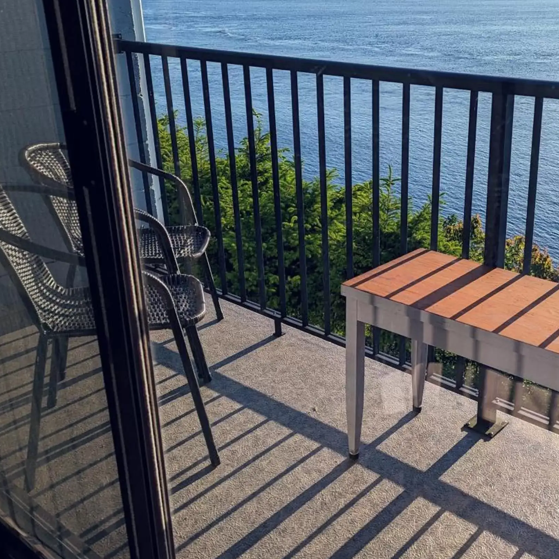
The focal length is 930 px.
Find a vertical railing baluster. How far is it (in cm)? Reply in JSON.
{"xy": [494, 229], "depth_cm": 288.3}
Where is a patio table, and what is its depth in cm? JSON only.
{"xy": [506, 345], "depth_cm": 235.3}
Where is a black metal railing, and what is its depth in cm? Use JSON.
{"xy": [407, 87], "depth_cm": 301.2}
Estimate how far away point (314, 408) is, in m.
3.091
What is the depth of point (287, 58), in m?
3.221
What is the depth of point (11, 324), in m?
2.198
